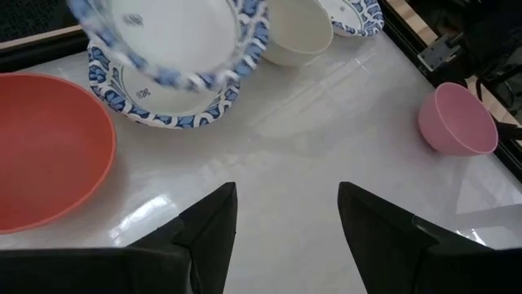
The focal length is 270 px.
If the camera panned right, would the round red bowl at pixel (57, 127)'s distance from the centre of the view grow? yes
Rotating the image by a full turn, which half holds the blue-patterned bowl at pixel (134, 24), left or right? left
